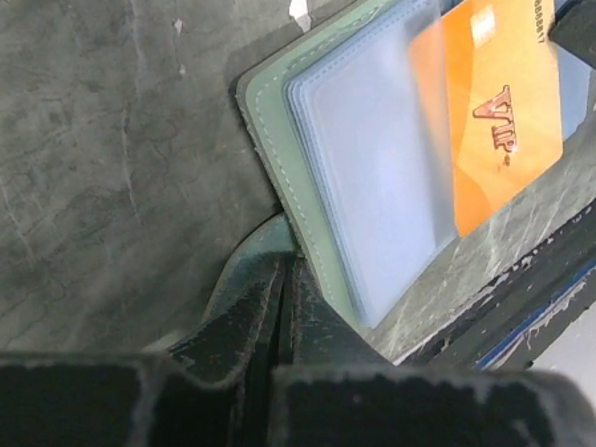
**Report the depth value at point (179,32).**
About 10.5 cm.

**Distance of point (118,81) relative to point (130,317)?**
About 5.9 cm.

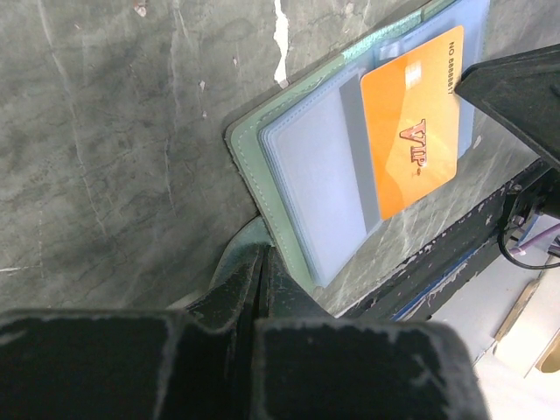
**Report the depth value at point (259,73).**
About 11.6 cm.

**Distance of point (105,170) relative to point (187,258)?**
About 4.7 cm.

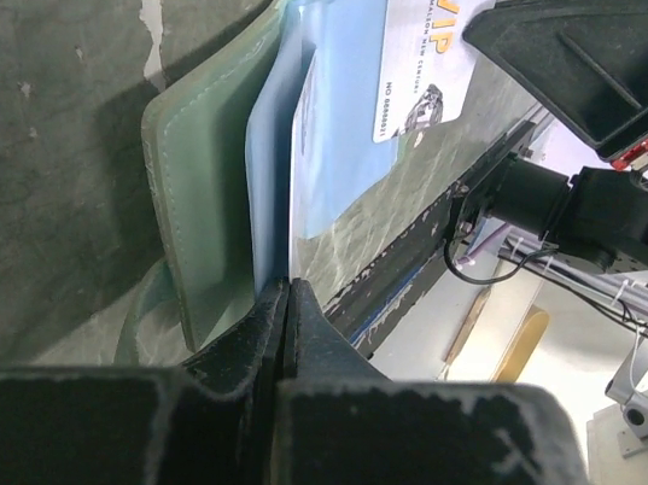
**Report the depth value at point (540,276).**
About 78.0 cm.

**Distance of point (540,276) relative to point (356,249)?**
About 61.0 cm.

